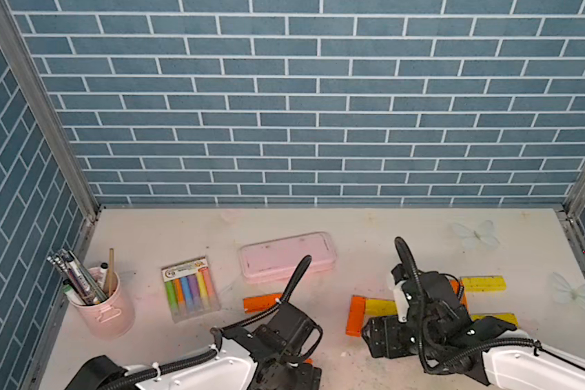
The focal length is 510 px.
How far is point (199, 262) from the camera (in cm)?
110.6
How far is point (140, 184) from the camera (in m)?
1.223
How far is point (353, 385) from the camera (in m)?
0.943
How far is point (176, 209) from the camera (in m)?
1.265
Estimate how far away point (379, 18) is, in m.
0.915
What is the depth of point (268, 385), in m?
0.694
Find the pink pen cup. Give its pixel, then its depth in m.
(112, 318), 0.942 m
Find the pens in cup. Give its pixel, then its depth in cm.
(79, 283), 93.2 cm
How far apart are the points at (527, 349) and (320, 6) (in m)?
0.674
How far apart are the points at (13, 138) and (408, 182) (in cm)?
83.8
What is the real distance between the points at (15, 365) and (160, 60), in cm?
64.5
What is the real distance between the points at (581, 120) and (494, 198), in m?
0.263
